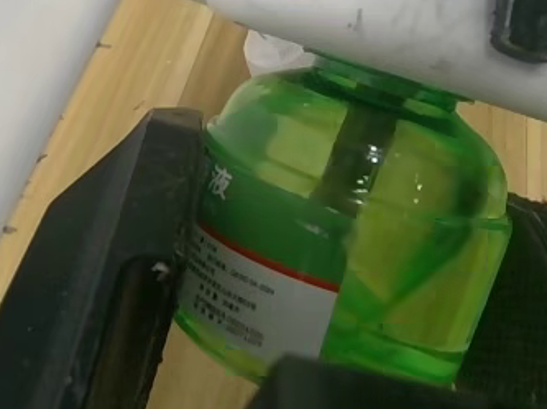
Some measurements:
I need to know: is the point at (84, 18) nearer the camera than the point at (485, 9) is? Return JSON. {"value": false}
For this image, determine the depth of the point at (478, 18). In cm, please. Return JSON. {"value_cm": 5.9}
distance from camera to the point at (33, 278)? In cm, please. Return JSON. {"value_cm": 6.4}
